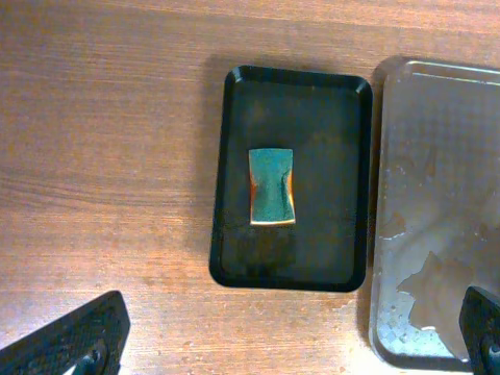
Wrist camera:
In this image, the green sponge sits on the gripper's left.
For the fingers to line up with the black tray located at (x=301, y=110), the hand should shift 5mm right.
The gripper's remaining advance to be level with the black tray located at (x=301, y=110) is 391mm.
Projected onto the approach axis, the distance from the fingertips to the green sponge comes to 325mm.
